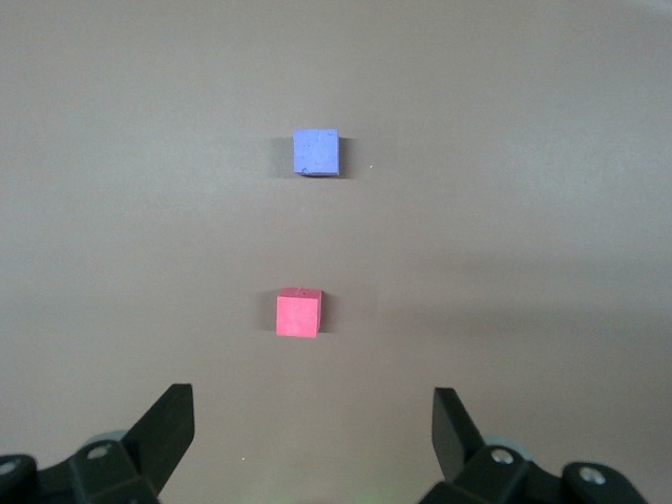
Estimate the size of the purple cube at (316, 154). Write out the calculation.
Real span ≈ 6.3 cm
Opposite edges: (316, 129), (316, 175)
Span in the image = 175 − 129 = 46 px
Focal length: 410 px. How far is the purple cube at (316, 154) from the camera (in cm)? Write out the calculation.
Distance from the camera = focal length × real span / span in the image = 410 × 6.3 / 46 = 56.2 cm
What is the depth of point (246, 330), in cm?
65.9
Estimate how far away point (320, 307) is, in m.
0.616
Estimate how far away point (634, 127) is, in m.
0.599
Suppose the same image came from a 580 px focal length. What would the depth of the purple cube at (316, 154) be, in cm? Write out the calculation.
Distance from the camera = focal length × real span / span in the image = 580 × 6.3 / 46 = 79.4 cm
